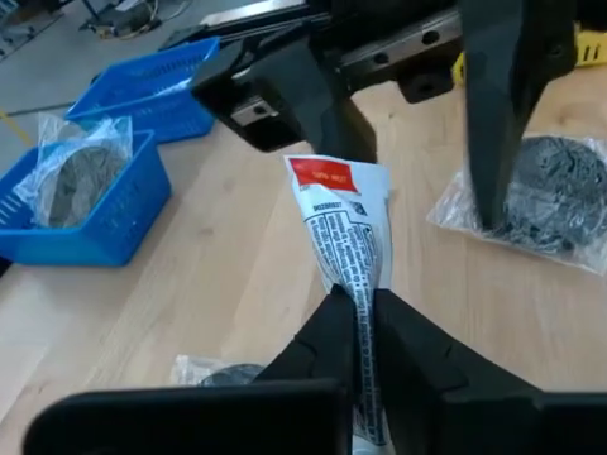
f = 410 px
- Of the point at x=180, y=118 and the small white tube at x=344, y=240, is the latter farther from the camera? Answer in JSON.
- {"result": false}
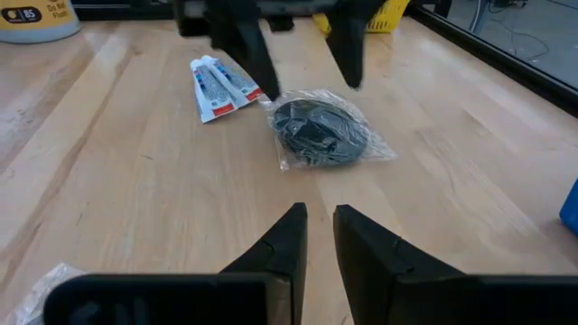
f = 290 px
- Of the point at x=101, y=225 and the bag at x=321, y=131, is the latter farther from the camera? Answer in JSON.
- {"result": true}
